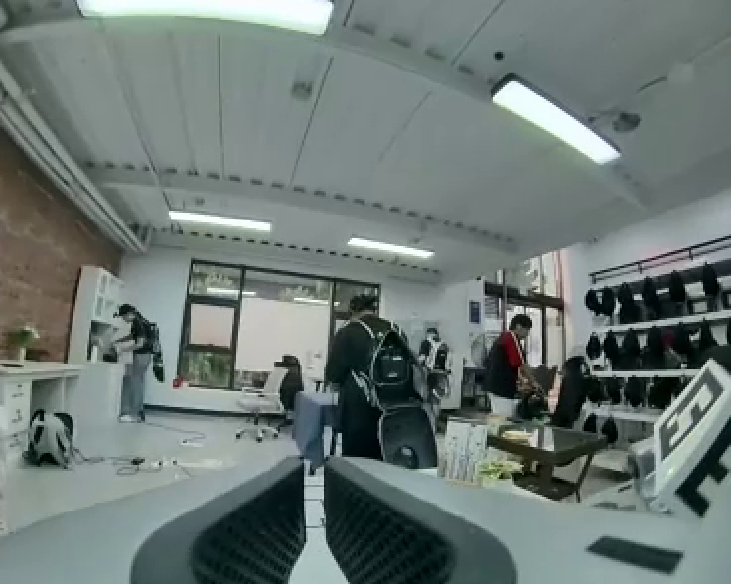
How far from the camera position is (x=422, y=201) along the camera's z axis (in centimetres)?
359.7

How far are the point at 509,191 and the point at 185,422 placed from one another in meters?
5.036

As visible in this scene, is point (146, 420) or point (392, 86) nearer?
point (392, 86)

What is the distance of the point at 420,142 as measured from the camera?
8.426 ft

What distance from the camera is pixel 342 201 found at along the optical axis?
11.723 feet

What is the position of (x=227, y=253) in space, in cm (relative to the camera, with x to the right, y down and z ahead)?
(-224.2, -66.5, 458.2)

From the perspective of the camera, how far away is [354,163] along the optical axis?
114.62 inches

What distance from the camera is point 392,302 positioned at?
537.7 cm

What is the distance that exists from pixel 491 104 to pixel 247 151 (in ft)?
6.996

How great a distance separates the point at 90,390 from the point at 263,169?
3187 mm

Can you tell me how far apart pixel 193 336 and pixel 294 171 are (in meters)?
3.002

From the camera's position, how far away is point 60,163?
5.771 ft

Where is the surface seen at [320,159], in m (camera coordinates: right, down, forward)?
(-0.413, -1.314, 2.841)

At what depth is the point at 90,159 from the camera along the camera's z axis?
2341 millimetres

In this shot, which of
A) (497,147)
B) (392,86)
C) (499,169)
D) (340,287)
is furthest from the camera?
(340,287)

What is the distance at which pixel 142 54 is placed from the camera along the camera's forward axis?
141.5cm

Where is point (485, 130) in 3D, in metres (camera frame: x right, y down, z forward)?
(1.032, -1.353, 2.362)

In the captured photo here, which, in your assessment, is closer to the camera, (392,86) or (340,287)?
(392,86)

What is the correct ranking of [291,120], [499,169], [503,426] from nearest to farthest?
1. [503,426]
2. [291,120]
3. [499,169]

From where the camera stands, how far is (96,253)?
3.137 m

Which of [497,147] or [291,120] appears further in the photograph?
[497,147]

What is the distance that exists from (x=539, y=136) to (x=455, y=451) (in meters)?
2.736

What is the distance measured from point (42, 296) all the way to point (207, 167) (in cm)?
226.5
